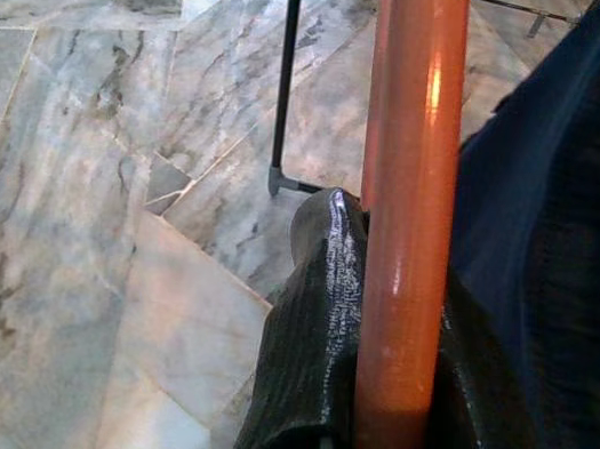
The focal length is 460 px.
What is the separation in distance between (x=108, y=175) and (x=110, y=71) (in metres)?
0.25

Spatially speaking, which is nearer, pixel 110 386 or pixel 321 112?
pixel 110 386

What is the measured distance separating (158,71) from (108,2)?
0.24m

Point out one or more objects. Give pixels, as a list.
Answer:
- hanger [414,166]

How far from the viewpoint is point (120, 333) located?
767mm

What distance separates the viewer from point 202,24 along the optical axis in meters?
1.03

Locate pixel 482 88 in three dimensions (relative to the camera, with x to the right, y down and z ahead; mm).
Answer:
(394, -292, 964)

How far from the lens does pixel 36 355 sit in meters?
0.75

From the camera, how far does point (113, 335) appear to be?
765 mm

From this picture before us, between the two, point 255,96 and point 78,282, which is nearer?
point 78,282

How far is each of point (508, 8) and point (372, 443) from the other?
1.24 m

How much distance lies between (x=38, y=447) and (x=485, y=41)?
1.14m

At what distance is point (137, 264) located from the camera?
0.81 meters

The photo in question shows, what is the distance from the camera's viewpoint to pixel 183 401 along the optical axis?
2.384 ft

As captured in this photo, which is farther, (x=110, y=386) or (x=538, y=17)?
(x=538, y=17)

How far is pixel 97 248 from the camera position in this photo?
822 millimetres

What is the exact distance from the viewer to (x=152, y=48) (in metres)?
1.00

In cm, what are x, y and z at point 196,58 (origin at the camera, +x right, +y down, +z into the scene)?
(-22.2, -35.4, 98.9)
